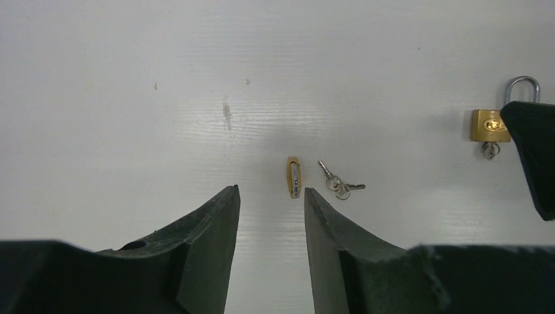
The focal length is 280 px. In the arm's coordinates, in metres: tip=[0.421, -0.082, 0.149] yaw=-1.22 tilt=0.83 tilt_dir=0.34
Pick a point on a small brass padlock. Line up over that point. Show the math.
Small brass padlock: at (490, 132)
Where the gripper would land: (278, 169)
Offset right in the image ≈ 0.207 m
Offset up in the image ≈ 0.036 m
Image right, in the arm's axes = (cos(yaw), sin(yaw)) = (cos(-1.22), sin(-1.22)) = (0.344, -0.939)
Image up, in the arm's axes = (-sin(yaw), cos(yaw)) = (0.939, 0.344)
Move = offset right × image right + offset up × image up = 0.207 × (0.344, -0.939) + 0.036 × (0.939, 0.344) = (0.105, -0.182) m
Target = tip + move = (0.421, -0.082) + (0.105, -0.182) = (0.526, -0.264) m
Distance to move = √(0.105² + (-0.182)²) = 0.210 m
Lined up already (within 0.02 m)? 0.210 ≥ 0.02, so no
